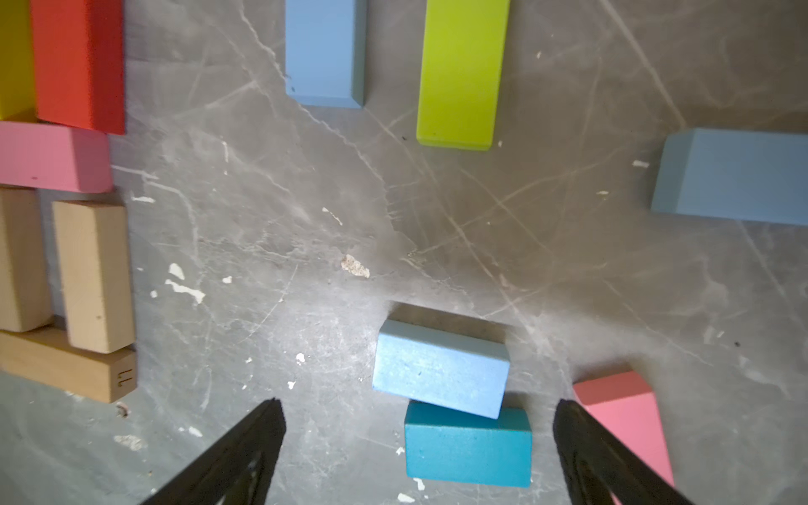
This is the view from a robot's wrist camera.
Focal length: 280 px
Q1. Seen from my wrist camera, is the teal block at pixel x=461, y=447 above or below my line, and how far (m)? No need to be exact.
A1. 0.05 down

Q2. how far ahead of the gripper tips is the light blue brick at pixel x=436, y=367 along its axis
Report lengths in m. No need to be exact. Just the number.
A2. 0.03

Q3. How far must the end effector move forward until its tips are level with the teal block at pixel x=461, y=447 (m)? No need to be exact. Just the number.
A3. 0.02

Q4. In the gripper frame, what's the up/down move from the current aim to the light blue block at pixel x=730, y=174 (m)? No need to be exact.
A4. 0.07 up

